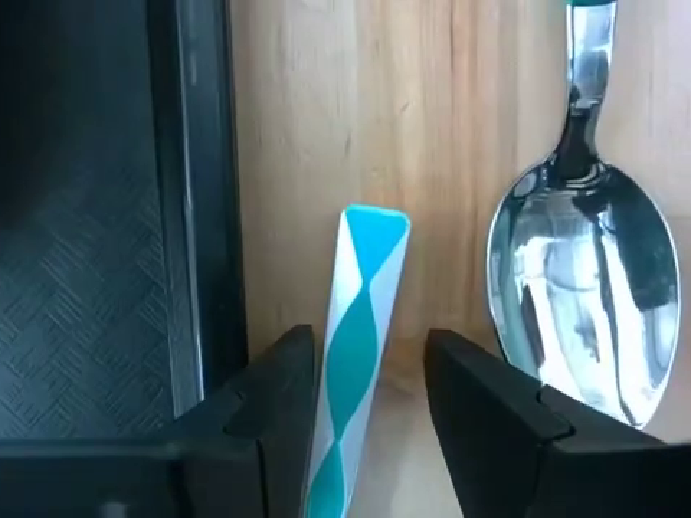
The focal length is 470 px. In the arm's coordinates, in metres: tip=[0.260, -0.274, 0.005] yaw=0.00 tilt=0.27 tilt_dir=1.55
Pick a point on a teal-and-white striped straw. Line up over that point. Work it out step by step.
Teal-and-white striped straw: pixel (359, 346)
Spot straight below the gripper: (371, 344)
Error right in the image ≈ -0.004 m
Error up in the image ≈ 0.002 m
Image right, in the arm's axes = (cos(yaw), sin(yaw)) = (cos(0.00), sin(0.00)) = (1.000, 0.000)
Image up, in the arm's axes = (-sin(yaw), cos(yaw)) = (0.000, 1.000)
Move = error right × image right + error up × image up = -0.004 × (1.000, 0.000) + 0.002 × (0.000, 1.000) = (-0.004, 0.002) m
New position = tip + move = (0.260, -0.274) + (-0.004, 0.002) = (0.256, -0.272) m
Length of the move = √((-0.004)² + 0.002²) = 0.004 m
Lined up before the move (within 0.02 m)? 0.004 < 0.02, so yes
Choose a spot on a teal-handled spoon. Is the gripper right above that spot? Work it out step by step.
Teal-handled spoon: pixel (585, 301)
Spot straight below the gripper: (371, 344)
Error right in the image ≈ 0.043 m
Error up in the image ≈ 0.012 m
Image right, in the arm's axes = (cos(yaw), sin(yaw)) = (cos(0.00), sin(0.00)) = (1.000, 0.000)
Image up, in the arm's axes = (-sin(yaw), cos(yaw)) = (0.000, 1.000)
Move = error right × image right + error up × image up = 0.043 × (1.000, 0.000) + 0.012 × (0.000, 1.000) = (0.043, 0.012) m
New position = tip + move = (0.260, -0.274) + (0.043, 0.012) = (0.303, -0.262) m
Length of the move = √(0.043² + 0.012²) = 0.045 m
Lined up (within 0.02 m)? 0.045 ≥ 0.02, so no
